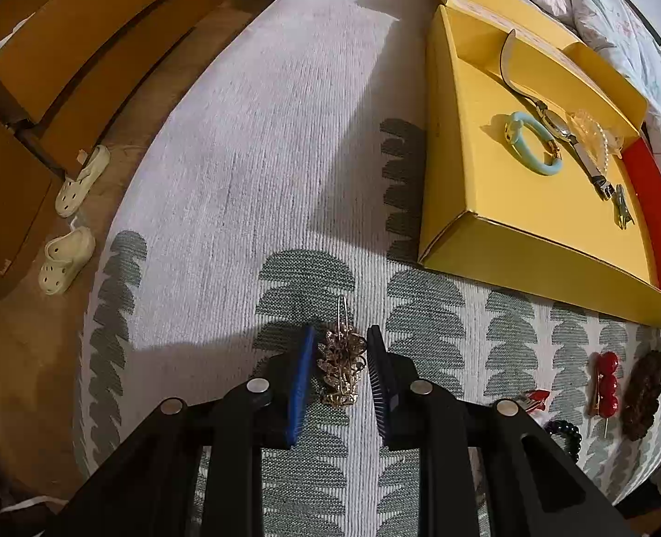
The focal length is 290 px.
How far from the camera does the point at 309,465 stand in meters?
0.109

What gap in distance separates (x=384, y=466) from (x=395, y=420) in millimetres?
74

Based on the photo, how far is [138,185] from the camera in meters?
0.166

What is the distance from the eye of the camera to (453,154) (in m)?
0.106

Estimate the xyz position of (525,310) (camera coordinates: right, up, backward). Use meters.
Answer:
(0.123, -0.028, -0.150)

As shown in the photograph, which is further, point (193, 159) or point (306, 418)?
point (193, 159)

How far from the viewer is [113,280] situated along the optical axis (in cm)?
14.4

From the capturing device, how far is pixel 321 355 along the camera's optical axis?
0.413 feet

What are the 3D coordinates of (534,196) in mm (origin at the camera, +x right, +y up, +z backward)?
(142, 49, -157)

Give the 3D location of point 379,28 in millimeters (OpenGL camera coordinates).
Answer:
(46, 227, -198)

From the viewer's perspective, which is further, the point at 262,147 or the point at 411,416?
the point at 262,147

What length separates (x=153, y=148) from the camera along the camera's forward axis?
17.7 cm

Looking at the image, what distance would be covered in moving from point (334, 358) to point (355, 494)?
0.073m

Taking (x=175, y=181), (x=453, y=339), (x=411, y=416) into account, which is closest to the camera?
(x=411, y=416)

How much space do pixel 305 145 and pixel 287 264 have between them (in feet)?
0.237

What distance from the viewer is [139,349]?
0.410 feet

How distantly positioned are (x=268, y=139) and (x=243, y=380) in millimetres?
134

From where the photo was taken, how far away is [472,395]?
131 mm

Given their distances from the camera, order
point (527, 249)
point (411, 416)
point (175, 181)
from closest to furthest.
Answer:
point (411, 416) → point (527, 249) → point (175, 181)

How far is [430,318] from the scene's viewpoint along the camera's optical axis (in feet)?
0.452

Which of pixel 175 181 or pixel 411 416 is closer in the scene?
pixel 411 416

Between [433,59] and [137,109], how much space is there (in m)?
0.922
